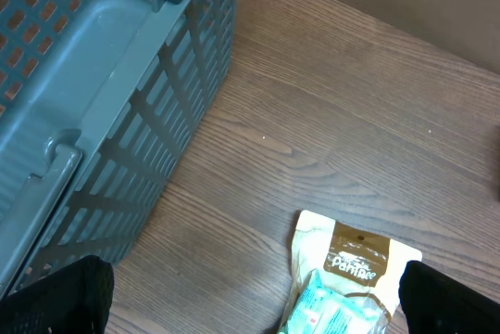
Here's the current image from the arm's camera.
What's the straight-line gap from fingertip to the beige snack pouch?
Approx. 29.8cm

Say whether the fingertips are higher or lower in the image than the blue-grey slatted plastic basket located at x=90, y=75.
Lower

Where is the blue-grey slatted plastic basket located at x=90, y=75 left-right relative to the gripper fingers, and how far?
23.3cm left

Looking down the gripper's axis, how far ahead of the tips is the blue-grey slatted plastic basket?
Approx. 37.1cm

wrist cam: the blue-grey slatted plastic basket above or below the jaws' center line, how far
0.2cm up

